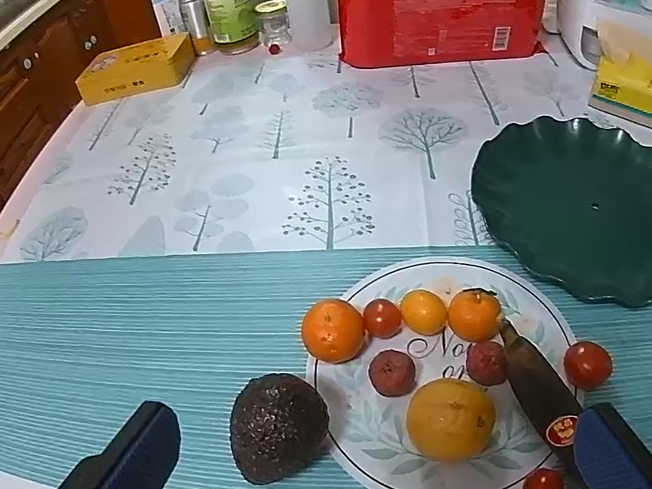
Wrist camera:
Drag the dark green scalloped plate at (594, 212) horizontally toward the nearest side edge of the frame. Which of its sides is at the front, left or right? right
Viewing this photo the right way up, on which side of the large yellow-orange fruit at (452, 416) does the large orange at (333, 329) appear: right or left? left
A lid slides in horizontally and hides the large yellow-orange fruit at (452, 416) only after hiding the large orange at (333, 329). From which side of the image does it enter: right or left? left
